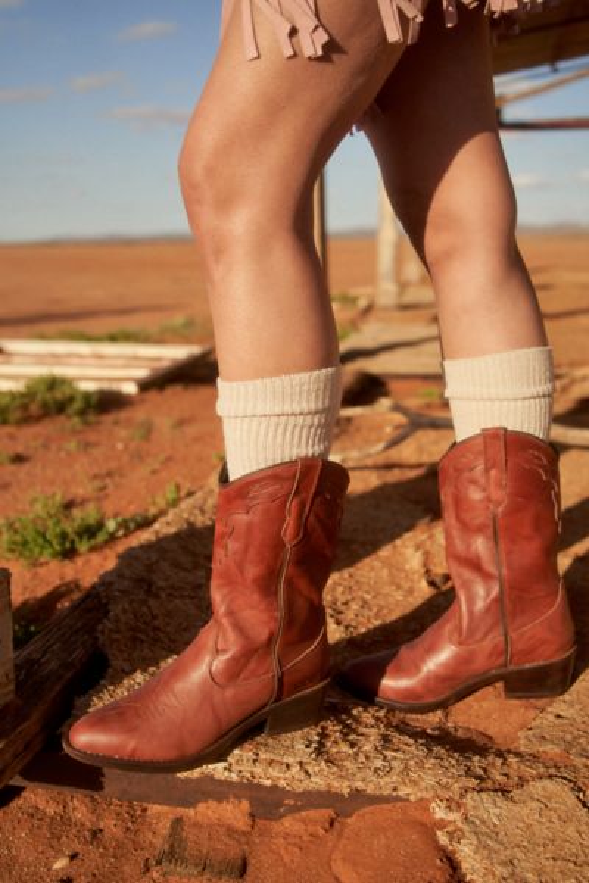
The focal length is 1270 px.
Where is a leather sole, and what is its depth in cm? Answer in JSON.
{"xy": [224, 745], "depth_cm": 127.7}
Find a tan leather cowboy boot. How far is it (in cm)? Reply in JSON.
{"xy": [240, 632], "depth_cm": 126.7}
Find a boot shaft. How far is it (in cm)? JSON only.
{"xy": [501, 532], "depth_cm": 133.4}
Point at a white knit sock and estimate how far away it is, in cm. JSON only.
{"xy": [277, 417], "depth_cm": 123.4}
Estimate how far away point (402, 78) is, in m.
1.34
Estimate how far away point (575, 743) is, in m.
1.26
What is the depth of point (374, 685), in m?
1.37
